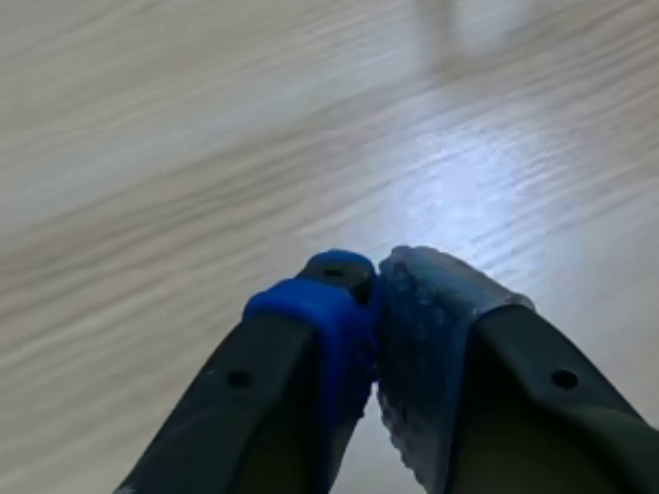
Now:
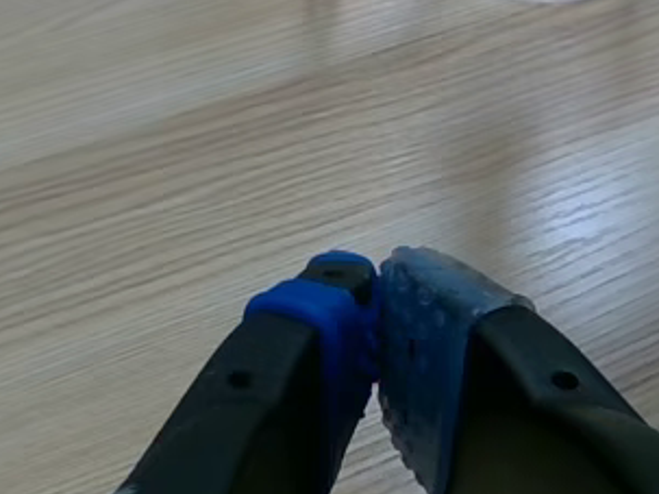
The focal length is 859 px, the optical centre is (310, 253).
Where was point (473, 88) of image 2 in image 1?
[622, 70]
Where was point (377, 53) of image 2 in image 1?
[508, 33]
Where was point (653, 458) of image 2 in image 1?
on the gripper
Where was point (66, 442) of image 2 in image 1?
out of view
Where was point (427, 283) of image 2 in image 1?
on the gripper
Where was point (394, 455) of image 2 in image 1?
out of view
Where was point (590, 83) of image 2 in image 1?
out of view
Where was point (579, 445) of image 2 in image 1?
on the gripper
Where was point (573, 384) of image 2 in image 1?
on the gripper
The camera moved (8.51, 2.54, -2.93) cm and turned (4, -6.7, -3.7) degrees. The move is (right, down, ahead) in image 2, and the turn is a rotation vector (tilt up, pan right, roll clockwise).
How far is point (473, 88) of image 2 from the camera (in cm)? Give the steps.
In image 1: (622, 70)
Lens distortion: small
Without the rotation = (622, 70) rotated by (-4, 6.7, 3.7) degrees = (747, 149)
Shift in x = 747 - 473 = 274 px
Pixels from centre = 747 - 310 = 437 px
Depth = (focal length · move right - pixels from centre · move ahead) / shift = (859 · 8.51 - 437 · (-2.93)) / 274 = (7310.09 - (-1280.41)) / 274 = 8590.5 / 274 = 31.4 cm
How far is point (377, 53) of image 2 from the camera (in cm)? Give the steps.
In image 1: (508, 33)
Lens distortion: small
Without the rotation = (508, 33) rotated by (-4, 6.7, 3.7) degrees = (626, 106)
Shift in x = 626 - 377 = 249 px
Pixels from centre = 626 - 310 = 316 px
Depth = (focal length · move right - pixels from centre · move ahead) / shift = (859 · 8.51 - 316 · (-2.93)) / 249 = (7310.09 - (-925.88)) / 249 = 8235.97 / 249 = 33.1 cm
